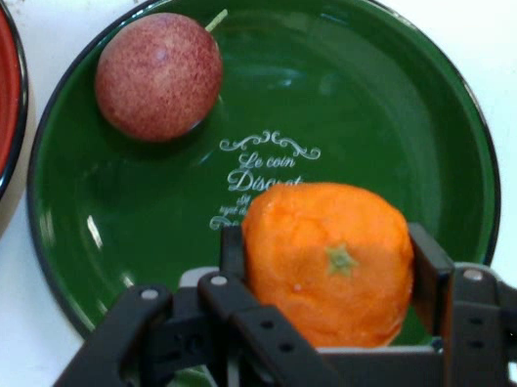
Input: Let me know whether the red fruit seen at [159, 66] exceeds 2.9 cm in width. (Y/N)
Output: Y.
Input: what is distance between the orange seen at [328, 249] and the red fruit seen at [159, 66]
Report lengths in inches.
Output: Roughly 5.8 in in a straight line.
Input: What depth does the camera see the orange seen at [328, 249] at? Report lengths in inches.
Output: The orange seen at [328, 249] sits about 6.1 in away.
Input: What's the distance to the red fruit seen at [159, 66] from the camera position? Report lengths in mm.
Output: Roughly 274 mm.
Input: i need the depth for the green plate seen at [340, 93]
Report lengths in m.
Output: It's roughly 0.323 m from the lens.
